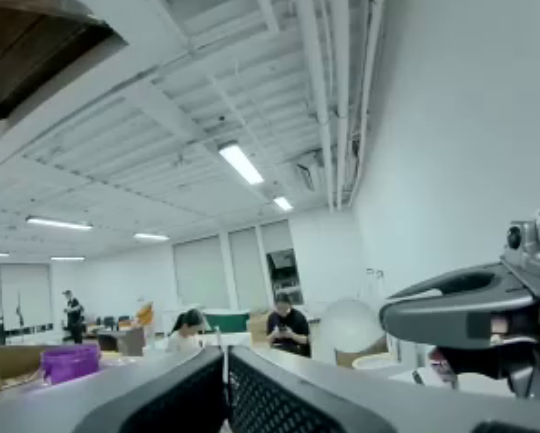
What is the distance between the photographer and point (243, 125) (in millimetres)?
2147

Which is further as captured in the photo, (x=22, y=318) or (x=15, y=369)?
(x=22, y=318)

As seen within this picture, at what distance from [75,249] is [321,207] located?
4.68 meters

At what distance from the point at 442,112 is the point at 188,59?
1.31 m

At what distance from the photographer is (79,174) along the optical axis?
2.69m

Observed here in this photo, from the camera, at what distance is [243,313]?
523.2 cm

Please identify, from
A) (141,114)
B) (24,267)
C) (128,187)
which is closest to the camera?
(141,114)

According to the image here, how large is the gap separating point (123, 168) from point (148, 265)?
106.01 inches

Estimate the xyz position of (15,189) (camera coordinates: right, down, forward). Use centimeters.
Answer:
(-302.1, -31.3, 244.5)

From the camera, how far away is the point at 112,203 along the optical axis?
12.005ft

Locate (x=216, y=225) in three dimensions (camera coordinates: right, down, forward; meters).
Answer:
(-1.007, 0.177, 5.108)

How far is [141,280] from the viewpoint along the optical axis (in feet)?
15.93

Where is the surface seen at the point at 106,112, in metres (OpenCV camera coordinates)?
(-1.285, -0.842, 1.865)

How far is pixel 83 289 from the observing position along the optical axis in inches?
180.40

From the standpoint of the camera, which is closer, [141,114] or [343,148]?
[141,114]

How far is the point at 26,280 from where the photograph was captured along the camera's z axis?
382.0 centimetres

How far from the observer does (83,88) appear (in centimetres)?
129.1

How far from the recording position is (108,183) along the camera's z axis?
3.11m

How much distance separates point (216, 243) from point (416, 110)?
4.41 metres

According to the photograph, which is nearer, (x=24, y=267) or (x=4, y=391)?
(x=4, y=391)

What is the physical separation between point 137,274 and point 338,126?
14.666ft

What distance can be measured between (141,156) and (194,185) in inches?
46.08

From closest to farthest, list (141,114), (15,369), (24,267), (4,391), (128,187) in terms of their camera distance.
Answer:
(4,391)
(15,369)
(141,114)
(128,187)
(24,267)
